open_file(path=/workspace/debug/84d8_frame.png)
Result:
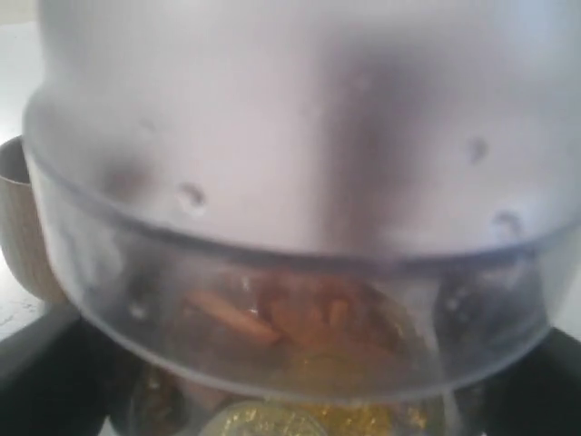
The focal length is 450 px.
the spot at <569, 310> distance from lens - 23 cm.
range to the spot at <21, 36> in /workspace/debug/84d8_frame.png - 59 cm.
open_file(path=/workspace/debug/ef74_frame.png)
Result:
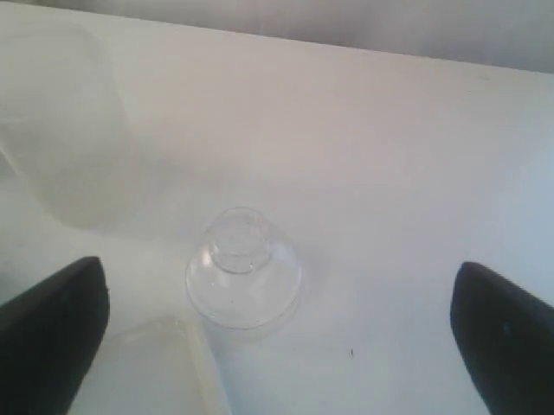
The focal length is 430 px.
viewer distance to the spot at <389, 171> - 42 cm.
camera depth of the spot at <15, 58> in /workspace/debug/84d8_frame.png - 51 cm.
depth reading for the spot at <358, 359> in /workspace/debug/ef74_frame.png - 30 cm.
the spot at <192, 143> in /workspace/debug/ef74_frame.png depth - 44 cm.
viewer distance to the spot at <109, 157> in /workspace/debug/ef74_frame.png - 34 cm.
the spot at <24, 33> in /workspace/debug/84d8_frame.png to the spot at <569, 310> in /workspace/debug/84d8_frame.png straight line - 68 cm.
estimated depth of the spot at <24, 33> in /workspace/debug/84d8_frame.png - 60 cm.
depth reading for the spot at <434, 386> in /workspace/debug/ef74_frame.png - 29 cm.
